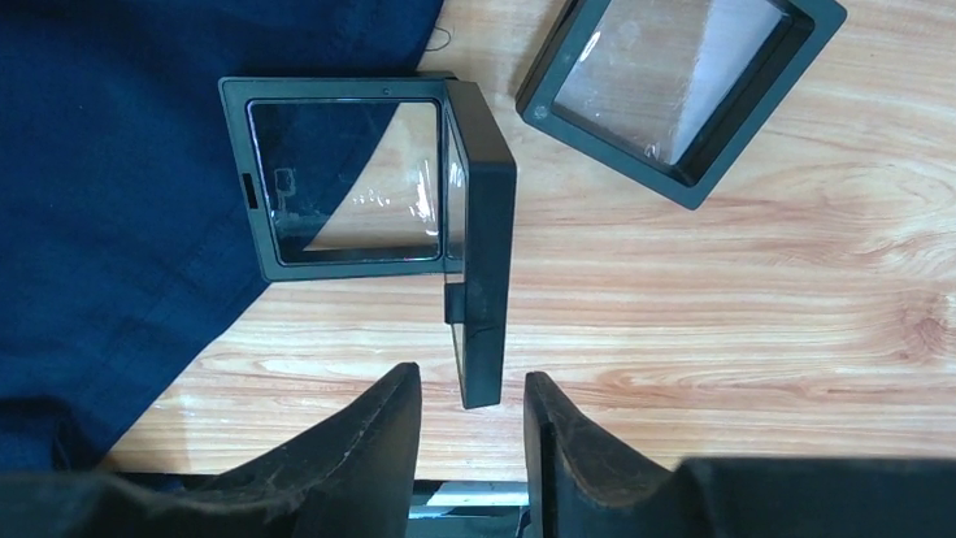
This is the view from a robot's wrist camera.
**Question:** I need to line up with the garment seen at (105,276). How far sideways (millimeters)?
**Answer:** Left by 137 millimeters

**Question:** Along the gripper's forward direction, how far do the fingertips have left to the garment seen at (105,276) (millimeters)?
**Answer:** Approx. 57 millimeters

